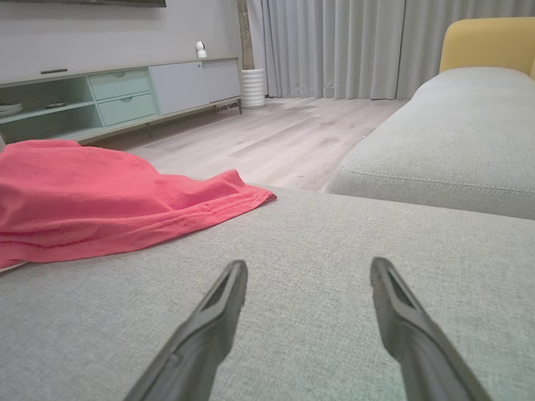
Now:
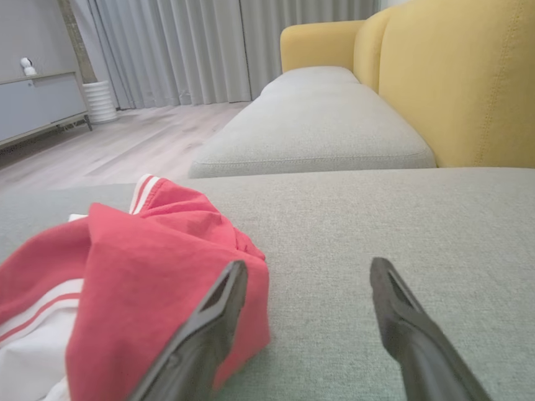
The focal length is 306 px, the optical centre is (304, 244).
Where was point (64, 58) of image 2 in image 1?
[231, 44]
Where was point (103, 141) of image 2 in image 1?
[248, 125]
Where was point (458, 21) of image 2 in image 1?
out of view
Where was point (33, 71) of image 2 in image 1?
[204, 54]
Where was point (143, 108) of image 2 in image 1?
[288, 98]
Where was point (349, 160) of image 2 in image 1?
out of view
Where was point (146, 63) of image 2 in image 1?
[300, 54]
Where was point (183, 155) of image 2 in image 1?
[317, 149]
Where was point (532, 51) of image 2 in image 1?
out of view
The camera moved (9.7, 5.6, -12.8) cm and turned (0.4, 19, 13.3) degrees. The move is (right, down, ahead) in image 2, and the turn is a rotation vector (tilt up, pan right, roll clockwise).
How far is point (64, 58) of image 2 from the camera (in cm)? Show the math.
Same point in image 1: (231, 44)
Lens distortion: too large to triangulate
Estimated depth ≈ 283.8 cm
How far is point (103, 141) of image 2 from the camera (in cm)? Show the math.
Same point in image 1: (248, 125)
Lens distortion: small
Without the rotation = (248, 125) rotated by (-0.4, -19, -13.3) degrees = (102, 142)
Shift in x = 102 - 103 = -1 px, too small to triangulate
Estimated depth ≈ 239.7 cm
